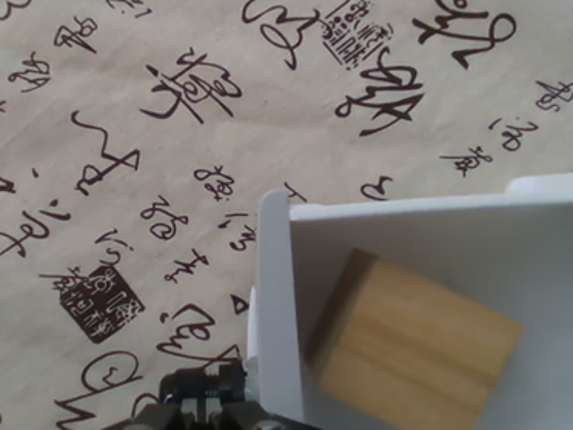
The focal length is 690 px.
### What is the distance between the camera and the drawer at column 519, row 242 in millimetres? A rough figure will do. Digits only.
342

### What is the distance between the camera and point column 173, row 356 in millimetres? A rough figure will do. Digits only.
328

### What is the distance between the camera and point column 142, row 148 in millimetres? A rough figure will do. Digits only.
326

### What is the distance between the camera and point column 244, row 304 in millimetres? A rough figure will do. Digits only.
333

### What is the distance between the camera and point column 427, row 285 in millimetres? A rough figure will do. Digits only.
280

### What is the distance between the camera and point column 57, row 264 in millimetres? A rough figure will do. Digits only.
322

